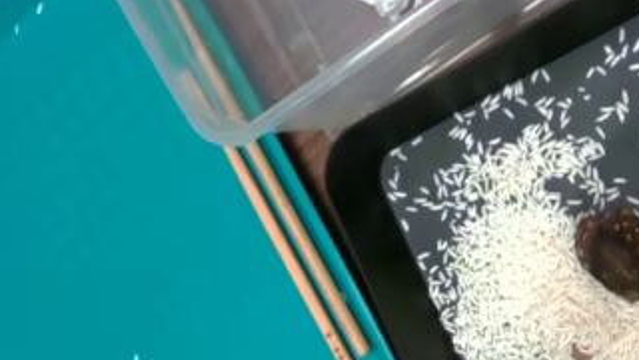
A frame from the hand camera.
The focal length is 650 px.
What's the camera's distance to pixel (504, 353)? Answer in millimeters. Estimated at 301 mm.
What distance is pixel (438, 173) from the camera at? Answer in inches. The camera is 12.5 in from pixel (438, 173).
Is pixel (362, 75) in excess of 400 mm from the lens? nope
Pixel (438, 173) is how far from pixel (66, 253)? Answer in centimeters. Looks like 25.5 cm.
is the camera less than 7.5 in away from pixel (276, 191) nope
